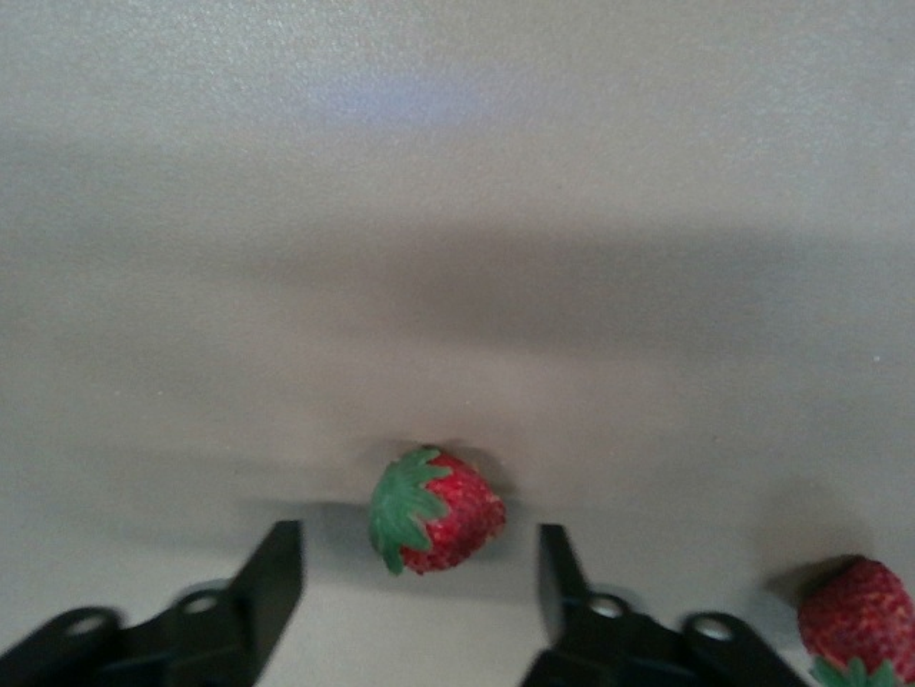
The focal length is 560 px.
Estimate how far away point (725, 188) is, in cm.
13.2
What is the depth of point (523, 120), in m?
0.13
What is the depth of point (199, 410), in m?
0.15
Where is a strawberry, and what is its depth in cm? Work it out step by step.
Position in the image: (436, 511)
Edge pixels: (376, 550), (478, 474)
Apparent span = √((478 - 376)² + (550 - 474)²) = 127 px
Real span ≈ 3.2 cm
Depth = focal length × real span / apparent span = 560 × 3.2 / 127 = 14.1 cm
